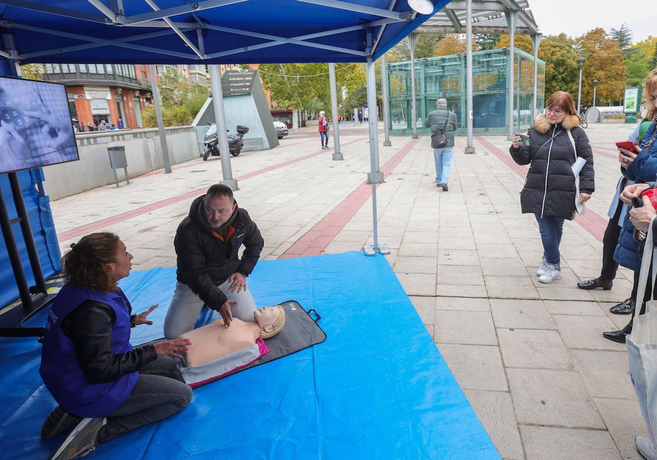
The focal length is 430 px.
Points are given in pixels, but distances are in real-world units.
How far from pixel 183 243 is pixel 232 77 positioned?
1966cm

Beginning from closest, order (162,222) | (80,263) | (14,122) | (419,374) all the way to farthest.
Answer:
(80,263) → (419,374) → (14,122) → (162,222)

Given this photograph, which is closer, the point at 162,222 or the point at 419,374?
the point at 419,374

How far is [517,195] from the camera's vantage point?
8.35 meters

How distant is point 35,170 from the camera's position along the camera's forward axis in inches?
194

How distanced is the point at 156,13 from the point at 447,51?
51.1 meters

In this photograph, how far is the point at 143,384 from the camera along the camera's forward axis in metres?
2.44

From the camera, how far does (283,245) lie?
19.6ft

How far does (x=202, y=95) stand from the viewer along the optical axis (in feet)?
91.9

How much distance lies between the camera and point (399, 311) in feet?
12.1

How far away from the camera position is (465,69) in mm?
23312

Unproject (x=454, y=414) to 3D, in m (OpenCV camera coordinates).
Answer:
(0.71, 1.05, 2.46)

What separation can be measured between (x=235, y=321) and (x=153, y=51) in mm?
3339

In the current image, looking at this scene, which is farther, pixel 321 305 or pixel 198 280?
pixel 321 305

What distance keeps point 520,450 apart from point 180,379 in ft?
6.67

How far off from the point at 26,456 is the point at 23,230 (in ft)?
8.67

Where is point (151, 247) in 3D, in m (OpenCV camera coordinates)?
(-2.49, 0.24, 6.11)

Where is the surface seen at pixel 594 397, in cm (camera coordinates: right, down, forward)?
(159, 100, 259)

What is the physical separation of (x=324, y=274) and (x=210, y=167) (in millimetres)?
12034

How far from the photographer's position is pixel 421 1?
327 cm

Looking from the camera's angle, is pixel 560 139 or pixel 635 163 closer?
pixel 635 163

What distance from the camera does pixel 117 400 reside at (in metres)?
2.30

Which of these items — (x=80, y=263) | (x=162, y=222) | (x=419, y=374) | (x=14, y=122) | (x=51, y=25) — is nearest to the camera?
(x=80, y=263)
